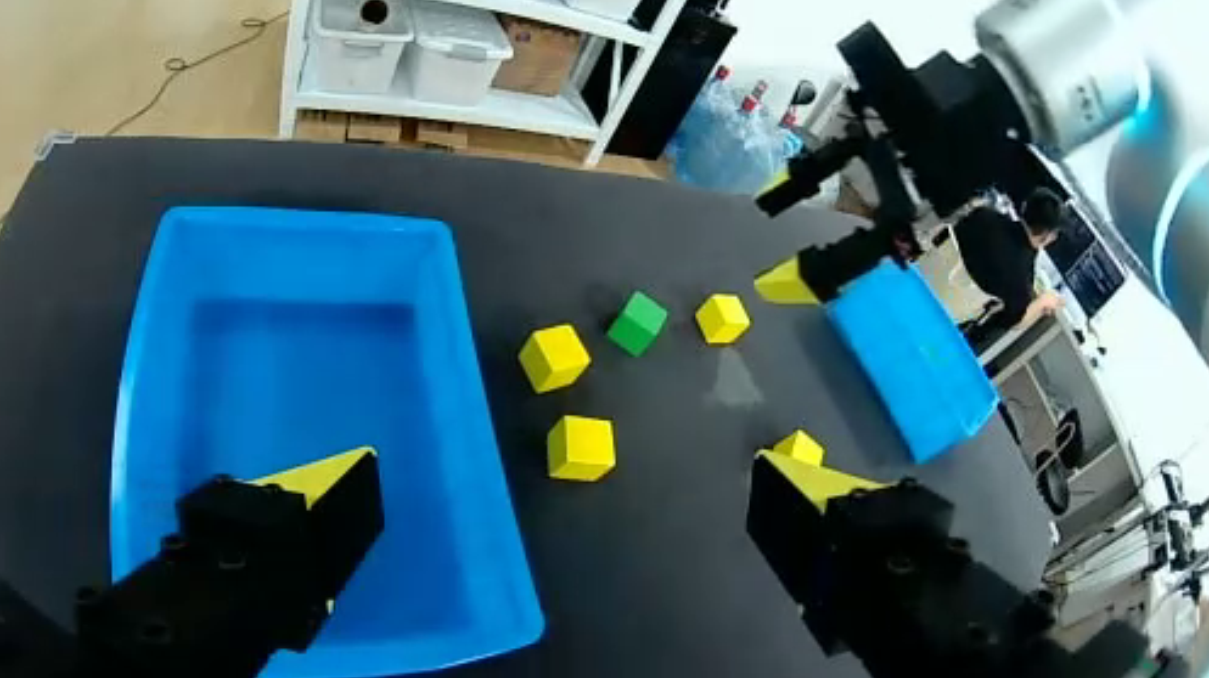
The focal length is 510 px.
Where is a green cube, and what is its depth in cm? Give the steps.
Position in the image: (638, 319)
Opposite edges: (621, 348), (654, 300)
Apparent size = sqrt((654 - 621)**2 + (348 - 300)**2) = 58 px
Physical size ~ 4.4 cm
Depth = focal length * physical size / apparent size = 510 * 4.4 / 58 = 38.7 cm
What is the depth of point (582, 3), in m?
1.398
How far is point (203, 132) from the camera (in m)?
1.223
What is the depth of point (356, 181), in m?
0.384
